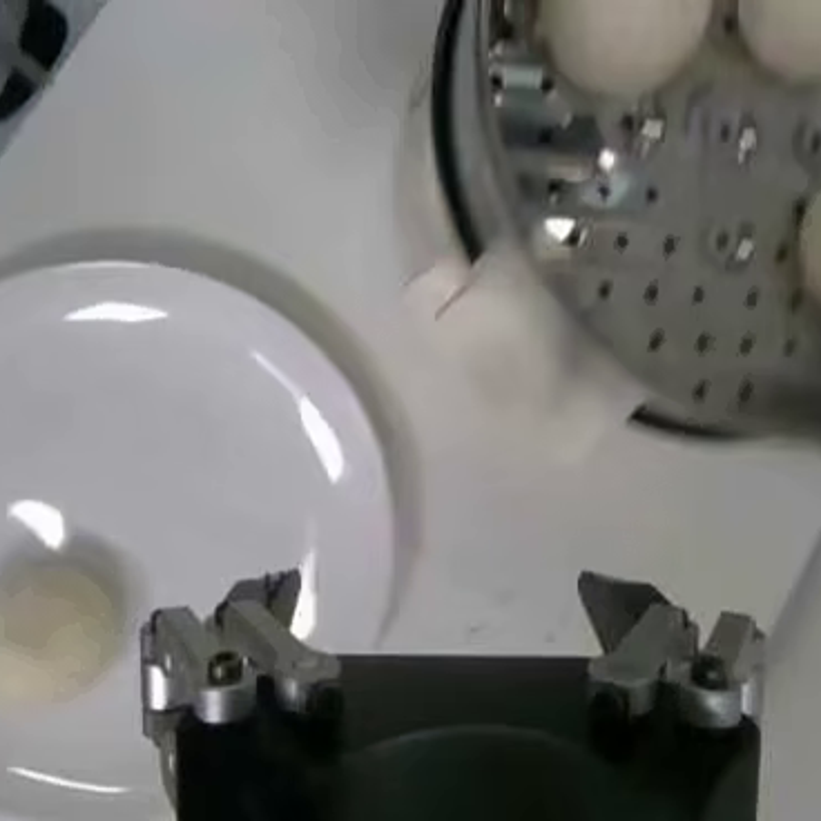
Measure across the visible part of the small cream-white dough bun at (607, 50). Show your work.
Physical size: about 6.4 cm
Endpoints: (549, 50), (694, 50)
Size in the image = 694 - 549 = 145 px
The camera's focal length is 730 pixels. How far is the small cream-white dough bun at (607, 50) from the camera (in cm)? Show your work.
Distance = focal length * physical size / size in the image = 730 * 6.4 / 145 = 32.2 cm
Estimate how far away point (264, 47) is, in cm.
45.2
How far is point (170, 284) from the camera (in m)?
0.418
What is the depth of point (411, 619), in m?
0.472
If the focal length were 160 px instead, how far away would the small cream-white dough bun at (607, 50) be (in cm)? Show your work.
Distance = focal length * physical size / size in the image = 160 * 6.4 / 145 = 7.1 cm
